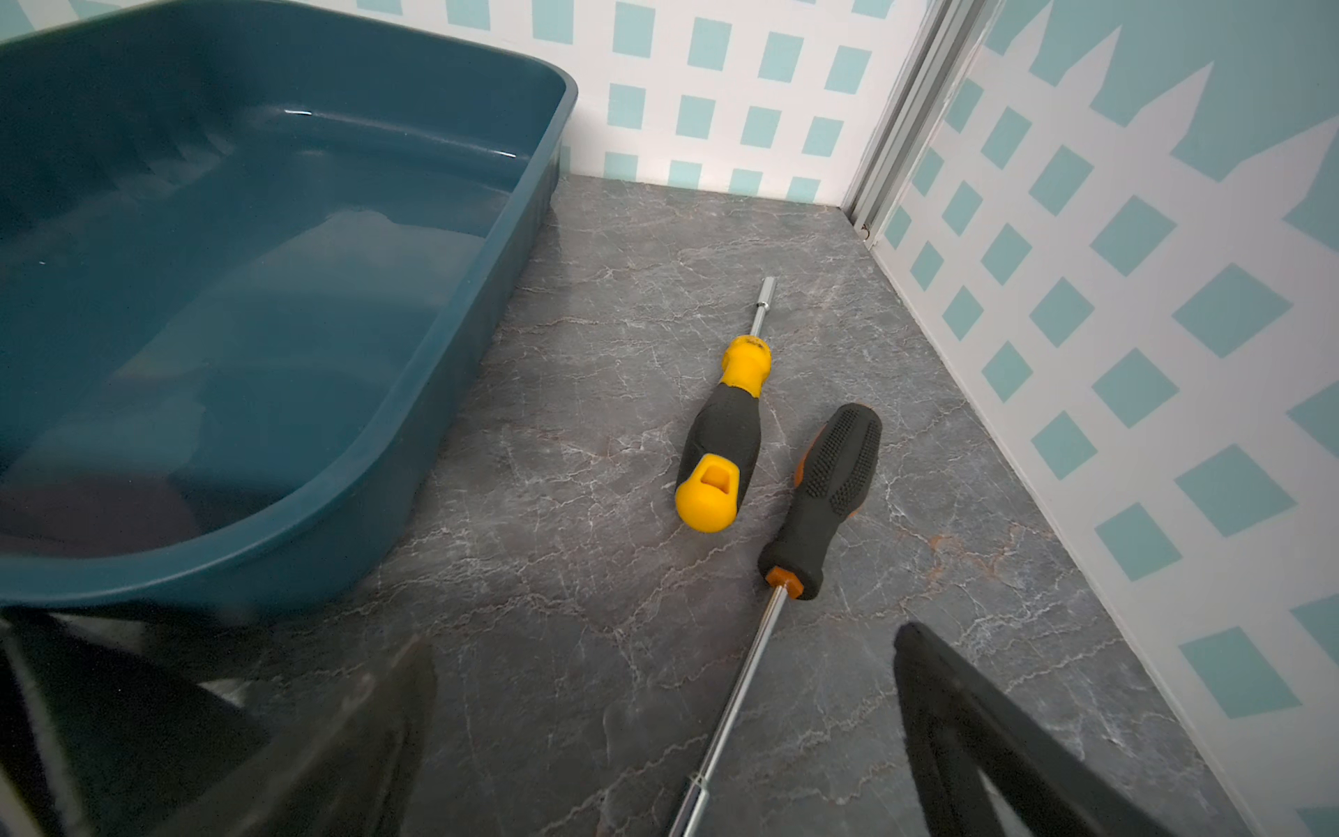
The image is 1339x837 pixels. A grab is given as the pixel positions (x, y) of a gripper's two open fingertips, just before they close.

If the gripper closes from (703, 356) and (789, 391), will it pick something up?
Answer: No

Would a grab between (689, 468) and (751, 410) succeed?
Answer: No

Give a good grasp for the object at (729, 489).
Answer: [[674, 416], [772, 460]]

